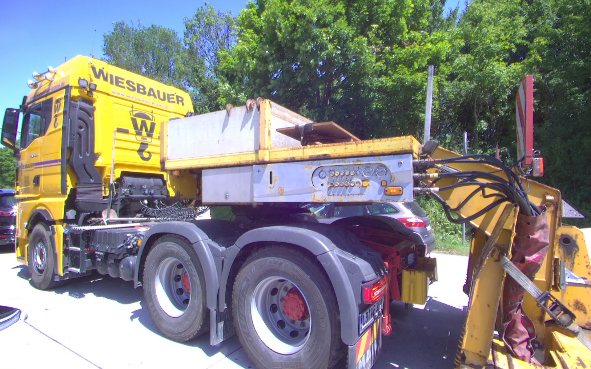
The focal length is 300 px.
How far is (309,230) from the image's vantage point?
161 inches

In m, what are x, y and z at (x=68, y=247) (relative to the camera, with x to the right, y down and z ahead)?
(-3.39, 0.83, 4.51)

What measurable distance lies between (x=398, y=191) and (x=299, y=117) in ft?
3.67

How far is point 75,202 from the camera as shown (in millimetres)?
4760

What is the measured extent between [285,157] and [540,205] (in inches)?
67.9

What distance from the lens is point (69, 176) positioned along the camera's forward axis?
4679 mm

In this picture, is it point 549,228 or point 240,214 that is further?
point 240,214

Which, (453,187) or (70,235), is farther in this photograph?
(70,235)

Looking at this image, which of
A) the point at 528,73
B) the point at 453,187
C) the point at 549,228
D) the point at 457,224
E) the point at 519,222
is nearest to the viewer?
the point at 528,73

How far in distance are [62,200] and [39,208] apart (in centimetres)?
85

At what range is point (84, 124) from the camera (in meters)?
4.67

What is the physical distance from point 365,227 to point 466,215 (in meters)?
1.59

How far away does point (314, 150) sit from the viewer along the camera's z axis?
2.19 metres

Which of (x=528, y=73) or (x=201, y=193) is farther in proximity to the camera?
(x=201, y=193)

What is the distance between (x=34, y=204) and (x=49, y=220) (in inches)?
27.5

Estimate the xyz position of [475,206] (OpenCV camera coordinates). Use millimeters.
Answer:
(1177, 104, 1984)

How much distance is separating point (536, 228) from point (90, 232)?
5.09 metres

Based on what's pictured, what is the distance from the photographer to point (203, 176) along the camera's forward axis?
3102 millimetres

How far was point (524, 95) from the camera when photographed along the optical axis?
69.9 inches

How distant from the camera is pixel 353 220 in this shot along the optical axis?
398cm

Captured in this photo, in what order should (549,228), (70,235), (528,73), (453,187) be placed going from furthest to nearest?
(70,235), (453,187), (549,228), (528,73)

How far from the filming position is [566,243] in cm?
204

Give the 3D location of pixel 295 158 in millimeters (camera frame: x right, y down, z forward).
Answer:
(-5, -238, 2348)
